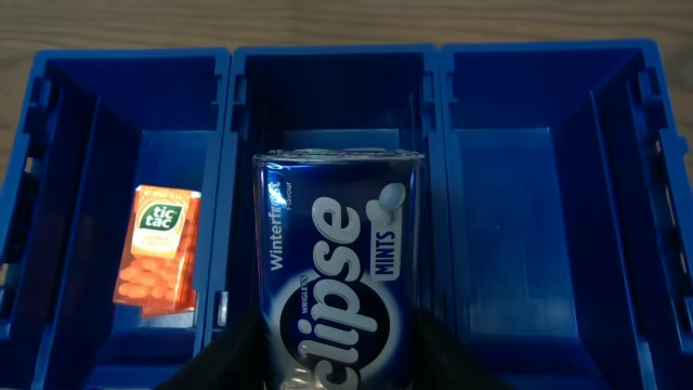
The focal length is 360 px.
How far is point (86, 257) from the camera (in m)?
0.192
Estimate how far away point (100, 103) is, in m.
0.201
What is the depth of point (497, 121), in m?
0.230
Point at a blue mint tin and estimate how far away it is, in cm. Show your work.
Pixel: (338, 238)
Endpoints: (259, 269), (415, 269)
Apparent size = 415 - 259 = 156 px
Actual size ≈ 3.3 cm
Depth = focal length · actual size / apparent size = 360 · 3.3 / 156 = 7.6 cm
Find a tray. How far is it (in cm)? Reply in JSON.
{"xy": [230, 99], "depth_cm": 16.5}
